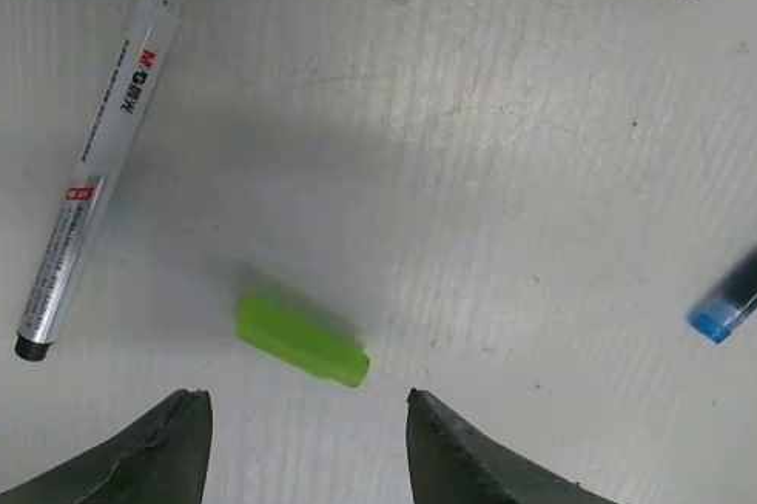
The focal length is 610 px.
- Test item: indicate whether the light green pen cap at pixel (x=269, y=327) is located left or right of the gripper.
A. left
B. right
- A
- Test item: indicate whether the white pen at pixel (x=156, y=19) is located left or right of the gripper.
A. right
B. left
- B
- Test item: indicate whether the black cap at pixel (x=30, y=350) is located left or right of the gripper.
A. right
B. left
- B
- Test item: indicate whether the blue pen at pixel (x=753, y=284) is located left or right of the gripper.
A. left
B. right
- B
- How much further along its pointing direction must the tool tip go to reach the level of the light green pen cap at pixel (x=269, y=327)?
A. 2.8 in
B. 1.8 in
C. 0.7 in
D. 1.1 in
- D
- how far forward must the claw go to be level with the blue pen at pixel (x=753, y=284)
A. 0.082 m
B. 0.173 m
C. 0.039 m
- C
